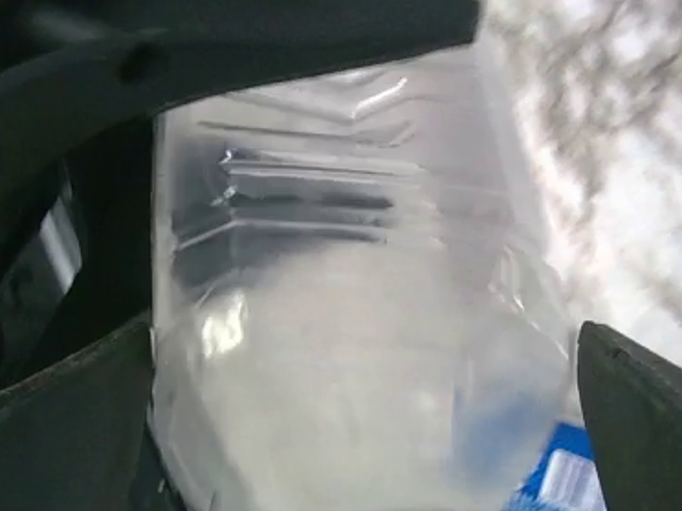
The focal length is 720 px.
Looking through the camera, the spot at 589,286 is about 400 millimeters away.
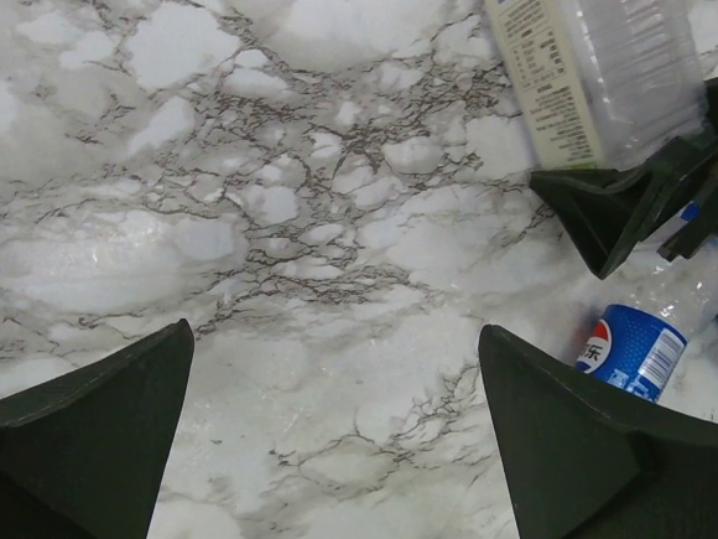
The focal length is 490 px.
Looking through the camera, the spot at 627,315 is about 309 millimeters away.
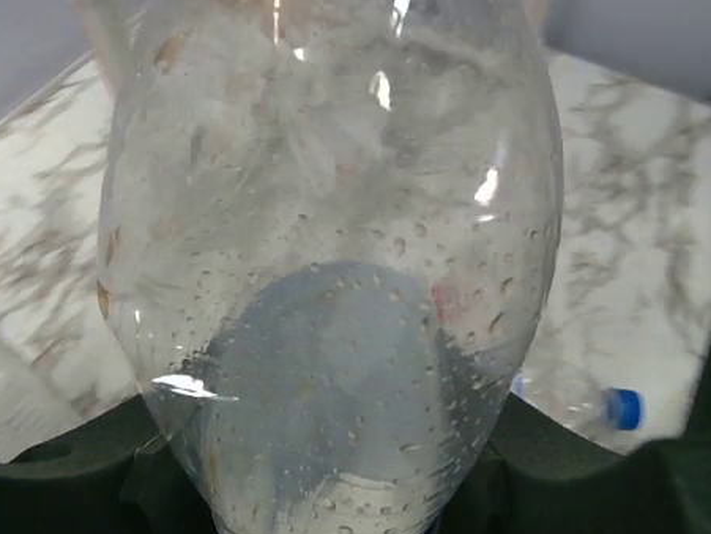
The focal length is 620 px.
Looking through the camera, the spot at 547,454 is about 73 millimeters away.
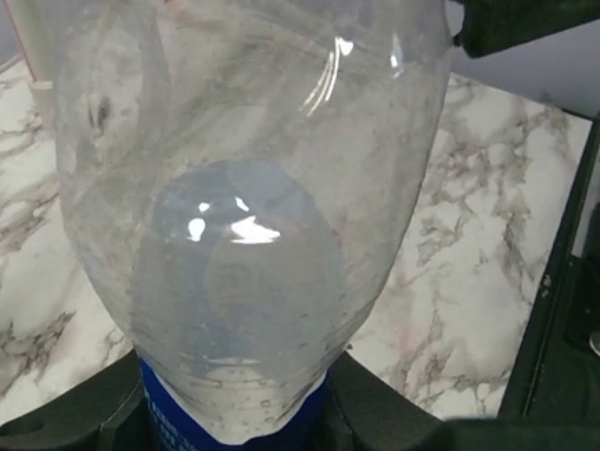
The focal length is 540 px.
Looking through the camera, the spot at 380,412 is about 80 millimeters away.
